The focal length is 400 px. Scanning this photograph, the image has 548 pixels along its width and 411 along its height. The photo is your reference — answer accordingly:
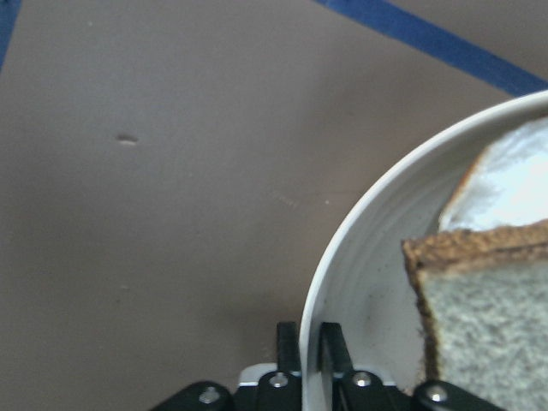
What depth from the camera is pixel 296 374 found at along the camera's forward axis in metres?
0.12

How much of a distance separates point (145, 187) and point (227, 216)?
0.03 m

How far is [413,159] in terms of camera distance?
144mm

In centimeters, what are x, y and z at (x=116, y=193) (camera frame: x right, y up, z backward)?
(-5.8, 0.4, -14.3)

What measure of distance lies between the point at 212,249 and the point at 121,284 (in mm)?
37

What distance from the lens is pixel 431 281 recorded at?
0.13 m

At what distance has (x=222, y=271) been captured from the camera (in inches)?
6.00

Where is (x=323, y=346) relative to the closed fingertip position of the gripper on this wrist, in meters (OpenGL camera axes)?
(0.005, 0.007, 0.016)

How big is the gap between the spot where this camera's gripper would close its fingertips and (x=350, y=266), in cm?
4.0

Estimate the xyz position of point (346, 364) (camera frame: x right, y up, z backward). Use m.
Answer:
(0.022, -0.050, -0.125)

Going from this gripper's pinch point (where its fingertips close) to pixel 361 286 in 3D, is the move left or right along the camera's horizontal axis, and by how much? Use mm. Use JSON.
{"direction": "right", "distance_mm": 20}

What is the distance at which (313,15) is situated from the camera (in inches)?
5.37

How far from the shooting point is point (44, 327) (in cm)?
15.1

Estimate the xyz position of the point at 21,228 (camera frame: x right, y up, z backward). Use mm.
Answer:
(-92, -8, -142)

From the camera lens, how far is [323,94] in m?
0.14

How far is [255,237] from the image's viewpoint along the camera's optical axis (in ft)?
0.49

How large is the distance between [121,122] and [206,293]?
0.231ft

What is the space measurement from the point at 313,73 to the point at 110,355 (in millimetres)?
133

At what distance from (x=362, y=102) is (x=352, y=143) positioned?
0.050 feet

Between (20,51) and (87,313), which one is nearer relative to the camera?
(20,51)

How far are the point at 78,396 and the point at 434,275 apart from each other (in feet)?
0.47

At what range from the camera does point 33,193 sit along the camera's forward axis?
0.460ft
